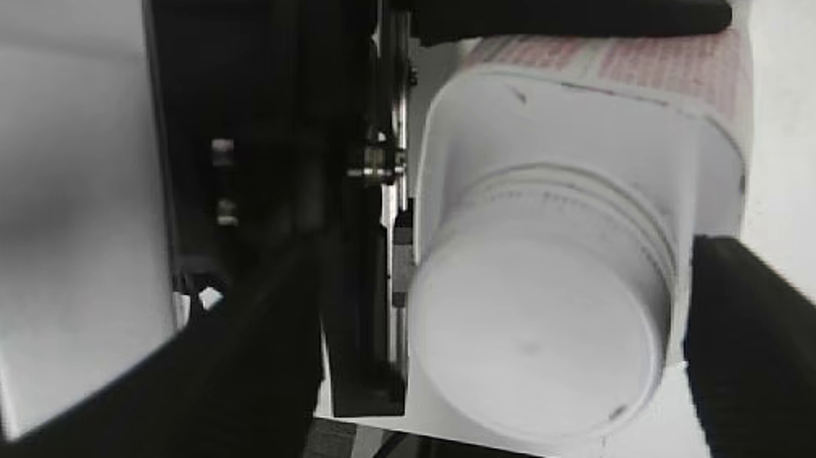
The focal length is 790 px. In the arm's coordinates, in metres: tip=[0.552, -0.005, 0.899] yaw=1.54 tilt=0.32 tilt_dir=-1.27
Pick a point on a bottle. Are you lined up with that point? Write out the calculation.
Bottle: at (579, 158)
Spot straight below the gripper: (505, 299)
Gap right in the image ≈ 0.007 m
Gap up in the image ≈ 0.015 m
Image right, in the arm's axes = (cos(yaw), sin(yaw)) = (cos(1.54), sin(1.54)) = (0.031, 1.000)
Image up, in the arm's axes = (-sin(yaw), cos(yaw)) = (-1.000, 0.031)
Move = gap right × image right + gap up × image up = 0.007 × (0.031, 1.000) + 0.015 × (-1.000, 0.031) = (-0.015, 0.007) m
Goal = tip + move = (0.552, -0.005) + (-0.015, 0.007) = (0.537, 0.002) m
Distance to move = √((-0.015)² + 0.007²) = 0.017 m
Lined up (within 0.02 m)? 0.017 < 0.02, so yes
